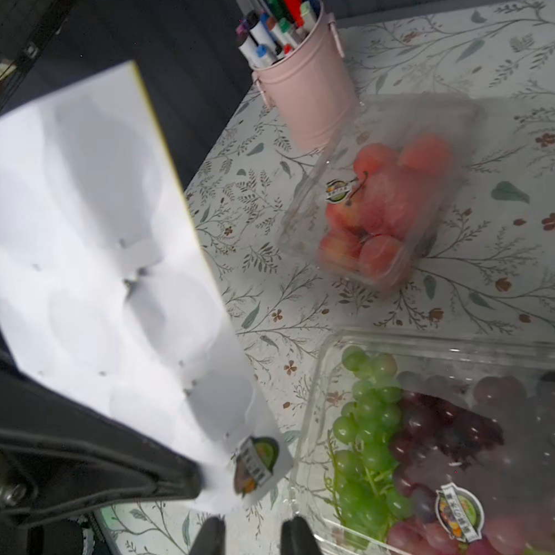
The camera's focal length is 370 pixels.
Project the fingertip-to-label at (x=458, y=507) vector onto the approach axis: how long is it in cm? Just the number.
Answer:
6.6
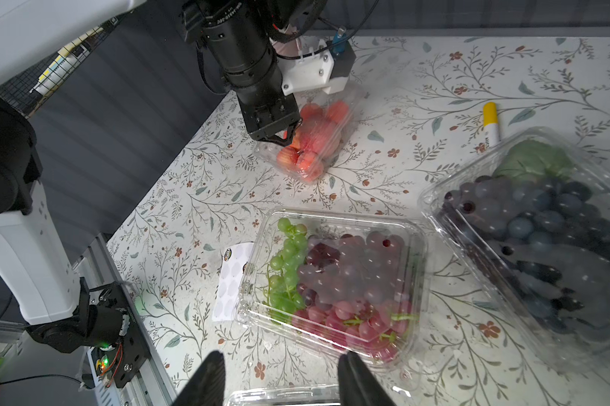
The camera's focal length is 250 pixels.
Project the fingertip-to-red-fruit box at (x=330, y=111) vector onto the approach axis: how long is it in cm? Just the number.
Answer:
39.2
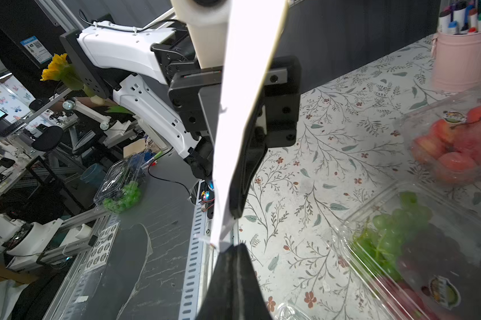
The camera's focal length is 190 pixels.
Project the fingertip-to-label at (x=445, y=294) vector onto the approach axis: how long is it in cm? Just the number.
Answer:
3.9
